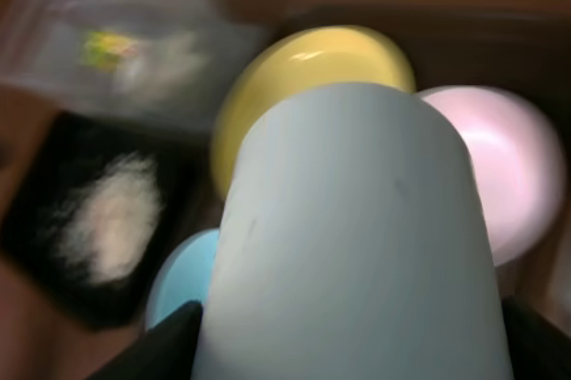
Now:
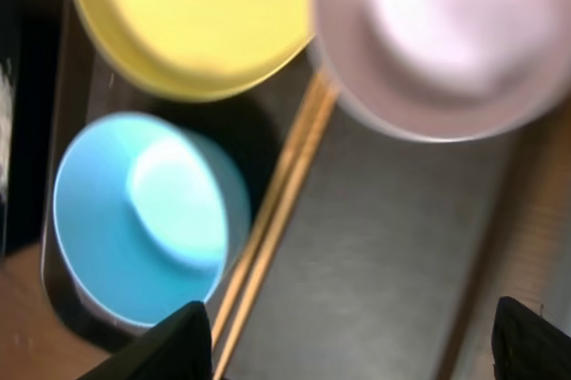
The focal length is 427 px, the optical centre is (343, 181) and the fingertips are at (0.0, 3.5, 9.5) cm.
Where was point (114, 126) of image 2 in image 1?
[206, 239]
